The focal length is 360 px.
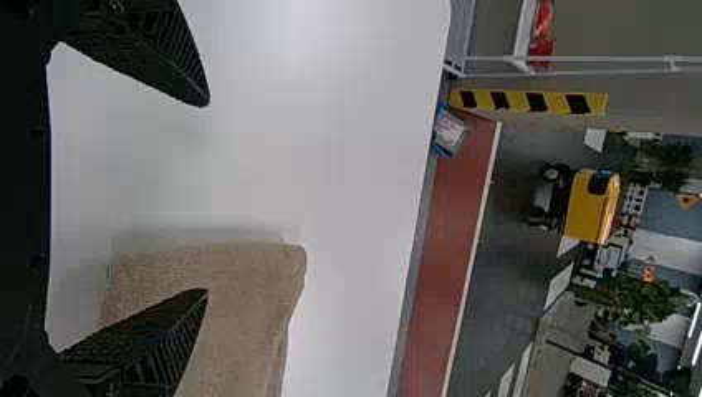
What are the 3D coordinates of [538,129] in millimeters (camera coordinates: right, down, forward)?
(1927, -691, 3662)

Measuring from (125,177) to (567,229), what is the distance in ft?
14.598

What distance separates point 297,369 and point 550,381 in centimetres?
889.4

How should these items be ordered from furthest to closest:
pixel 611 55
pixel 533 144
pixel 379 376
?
pixel 533 144, pixel 611 55, pixel 379 376

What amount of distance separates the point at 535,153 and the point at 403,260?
12.171 ft

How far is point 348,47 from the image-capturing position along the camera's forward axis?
37.5 cm

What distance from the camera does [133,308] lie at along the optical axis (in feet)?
0.863

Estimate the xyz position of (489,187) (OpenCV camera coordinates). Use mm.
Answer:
(1135, -76, 2943)

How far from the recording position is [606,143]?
6.947 metres

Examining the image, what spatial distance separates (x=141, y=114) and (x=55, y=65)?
0.170 feet

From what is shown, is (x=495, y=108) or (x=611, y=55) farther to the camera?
(x=495, y=108)

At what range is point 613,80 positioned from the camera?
162.0cm

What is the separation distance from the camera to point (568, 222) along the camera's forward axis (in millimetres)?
3881

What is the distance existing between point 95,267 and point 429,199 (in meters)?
2.113

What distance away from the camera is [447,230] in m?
2.535

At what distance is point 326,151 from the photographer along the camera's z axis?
1.256ft

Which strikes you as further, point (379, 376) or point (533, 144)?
point (533, 144)

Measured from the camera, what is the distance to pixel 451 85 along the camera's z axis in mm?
2115

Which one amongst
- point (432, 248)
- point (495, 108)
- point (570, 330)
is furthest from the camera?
point (570, 330)

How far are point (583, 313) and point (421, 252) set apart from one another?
8.011 meters

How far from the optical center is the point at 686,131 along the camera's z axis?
1.859m

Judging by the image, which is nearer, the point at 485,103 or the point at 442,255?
the point at 485,103

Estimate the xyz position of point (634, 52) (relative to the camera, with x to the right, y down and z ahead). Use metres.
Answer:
(1.264, -0.647, 1.580)
